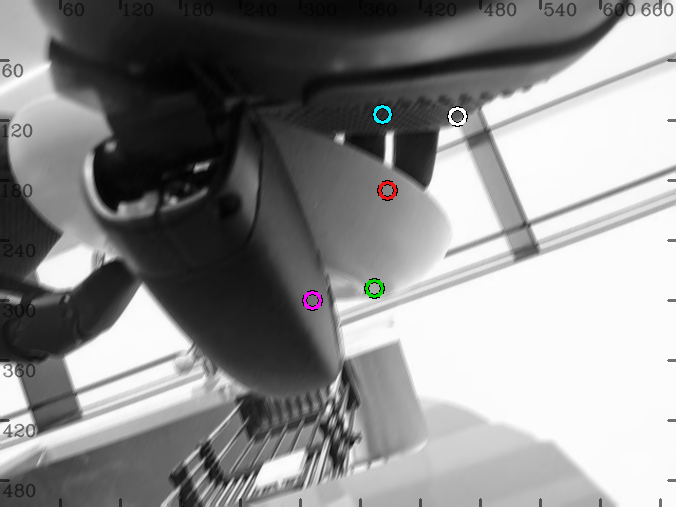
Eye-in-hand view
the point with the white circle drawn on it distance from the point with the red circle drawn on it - 3.9 centimeters
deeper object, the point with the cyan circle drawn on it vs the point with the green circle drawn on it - the point with the green circle drawn on it
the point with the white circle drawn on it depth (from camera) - 7.6 centimeters
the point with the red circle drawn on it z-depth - 11.2 centimeters
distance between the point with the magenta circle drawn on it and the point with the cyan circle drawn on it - 4.5 centimeters
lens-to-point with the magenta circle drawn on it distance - 7.7 centimeters
